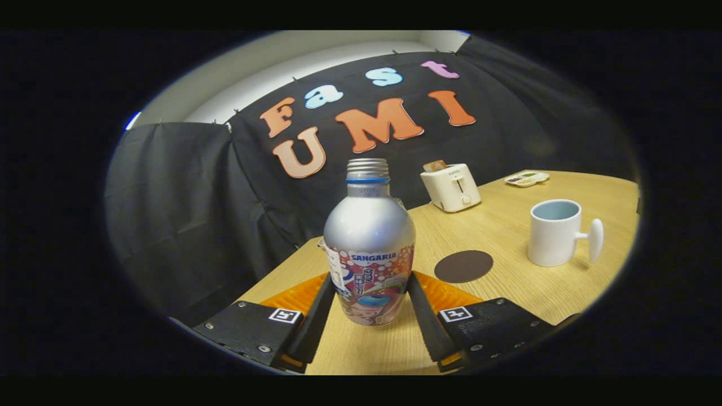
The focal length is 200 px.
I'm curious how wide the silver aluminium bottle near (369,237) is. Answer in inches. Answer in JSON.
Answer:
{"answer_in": 2.2}
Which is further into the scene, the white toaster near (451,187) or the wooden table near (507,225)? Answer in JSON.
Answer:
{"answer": "white toaster"}
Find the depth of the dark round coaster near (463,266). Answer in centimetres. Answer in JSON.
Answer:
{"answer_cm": 22.1}
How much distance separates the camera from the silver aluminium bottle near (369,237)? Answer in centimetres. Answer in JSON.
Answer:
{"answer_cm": 10.2}
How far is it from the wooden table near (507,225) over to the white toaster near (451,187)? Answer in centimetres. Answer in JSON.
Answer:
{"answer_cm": 21.1}
